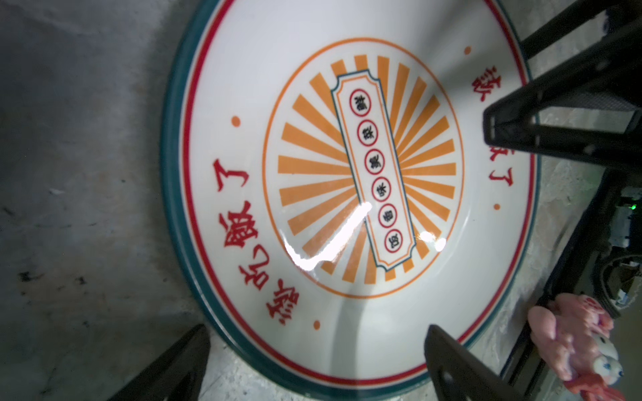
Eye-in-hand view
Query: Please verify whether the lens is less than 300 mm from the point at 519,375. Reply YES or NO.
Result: YES
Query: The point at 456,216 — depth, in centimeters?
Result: approximately 14.2 cm
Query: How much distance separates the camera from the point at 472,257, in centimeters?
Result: approximately 14.3 cm
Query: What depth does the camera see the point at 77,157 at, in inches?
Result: approximately 3.1 in
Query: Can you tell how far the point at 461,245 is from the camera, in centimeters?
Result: approximately 14.4 cm
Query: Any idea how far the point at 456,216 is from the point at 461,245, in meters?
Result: approximately 0.018 m
